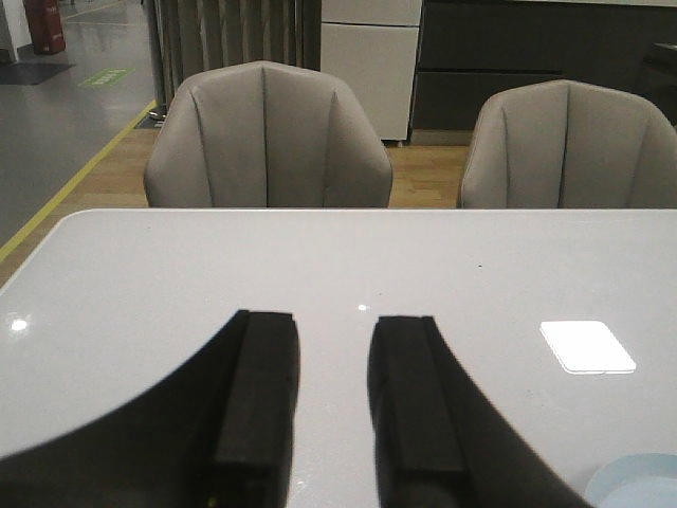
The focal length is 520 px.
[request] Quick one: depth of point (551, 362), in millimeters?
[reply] about 564 mm
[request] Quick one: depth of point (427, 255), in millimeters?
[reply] about 754 mm
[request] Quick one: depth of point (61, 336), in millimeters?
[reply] about 573 mm
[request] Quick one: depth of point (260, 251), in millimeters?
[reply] about 746 mm
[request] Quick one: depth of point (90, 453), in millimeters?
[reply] about 65 mm
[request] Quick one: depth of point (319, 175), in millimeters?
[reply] about 1102 mm
